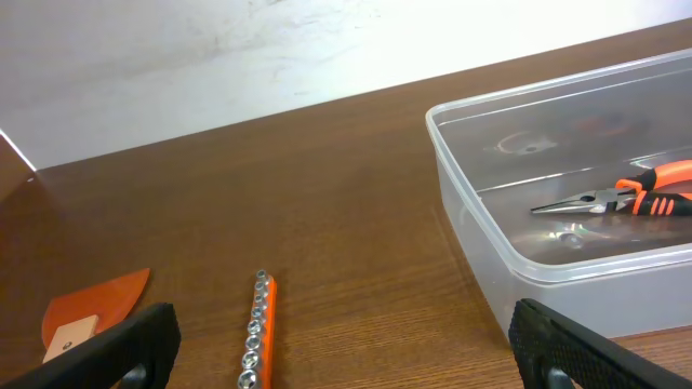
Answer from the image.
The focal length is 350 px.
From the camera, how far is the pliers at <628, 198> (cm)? 29.1
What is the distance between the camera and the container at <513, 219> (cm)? 31.7
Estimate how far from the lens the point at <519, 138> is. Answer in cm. 31.5
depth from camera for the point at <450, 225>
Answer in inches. 13.0
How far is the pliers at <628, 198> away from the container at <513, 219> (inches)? 3.6
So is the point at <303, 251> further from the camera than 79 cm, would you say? No
